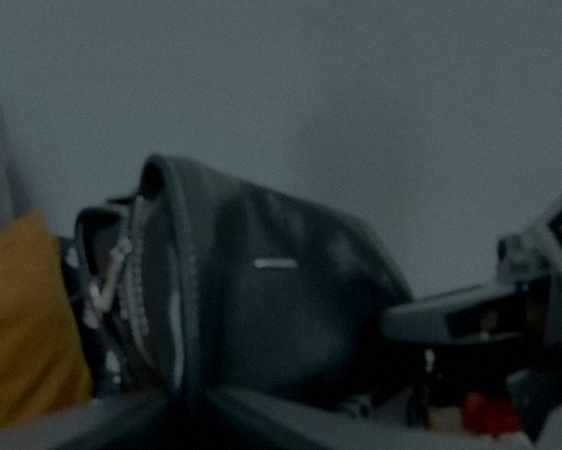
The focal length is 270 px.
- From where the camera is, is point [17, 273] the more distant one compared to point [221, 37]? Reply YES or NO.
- NO.
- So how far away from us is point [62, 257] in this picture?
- About 44.1 centimeters.
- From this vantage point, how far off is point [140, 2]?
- About 41.4 centimeters.
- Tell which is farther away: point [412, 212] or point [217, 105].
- Point [412, 212].
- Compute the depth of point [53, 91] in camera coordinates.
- About 40.4 centimeters.
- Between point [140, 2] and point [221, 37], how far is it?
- About 17.8 centimeters.
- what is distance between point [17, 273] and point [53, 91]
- About 43.1 centimeters.
